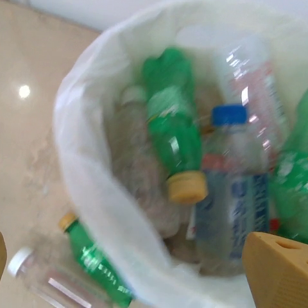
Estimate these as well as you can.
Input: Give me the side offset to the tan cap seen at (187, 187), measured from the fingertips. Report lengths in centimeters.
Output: 5.0 cm to the right
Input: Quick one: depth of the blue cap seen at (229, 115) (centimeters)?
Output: 23.5 cm
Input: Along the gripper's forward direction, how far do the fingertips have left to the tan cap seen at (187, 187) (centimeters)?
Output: 9.8 cm
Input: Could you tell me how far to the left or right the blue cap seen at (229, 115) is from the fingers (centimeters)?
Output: 9.8 cm to the right
